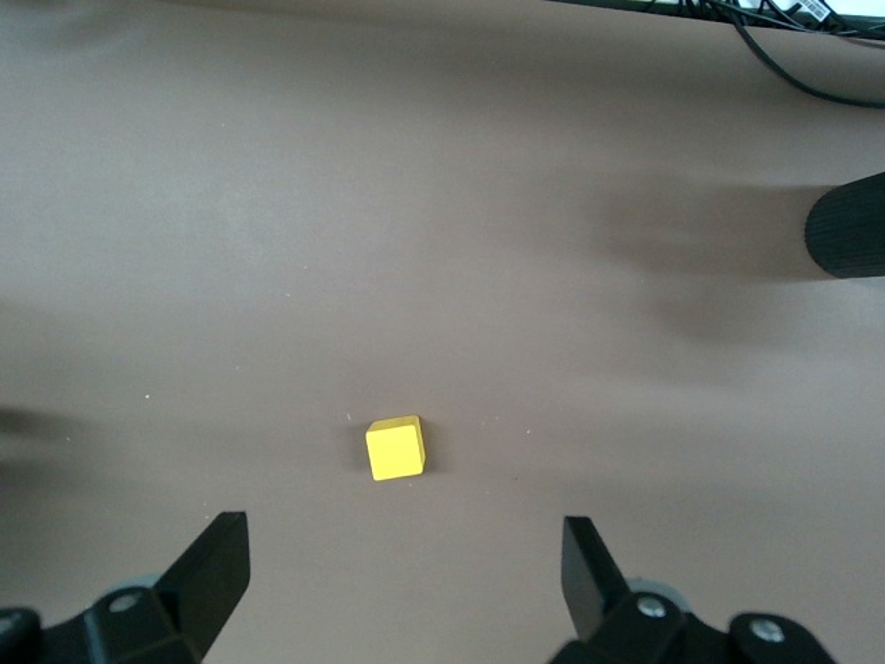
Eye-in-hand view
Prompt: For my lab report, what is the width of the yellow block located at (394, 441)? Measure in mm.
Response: 54 mm

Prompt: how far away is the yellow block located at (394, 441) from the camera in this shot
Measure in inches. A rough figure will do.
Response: 20 in

